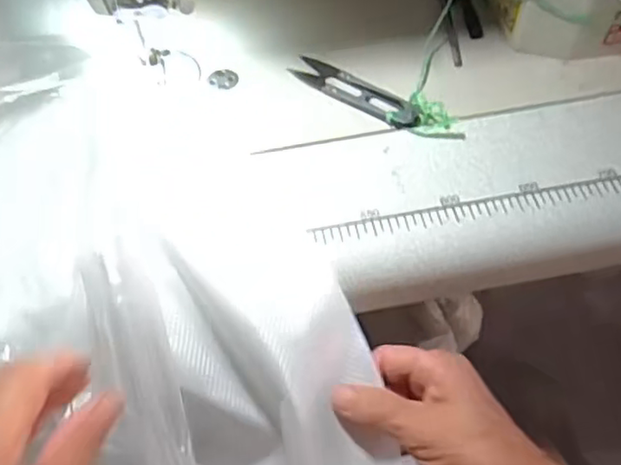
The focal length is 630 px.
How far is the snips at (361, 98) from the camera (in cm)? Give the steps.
Edge pixels: (288, 68), (413, 127)
Physical size: about 9.3 cm
Apparent size = sqrt((413 - 288)^2 + (127 - 68)^2) = 138 px
Distance from the camera = focal length * physical size / apparent size = 630 * 9.3 / 138 = 42.5 cm
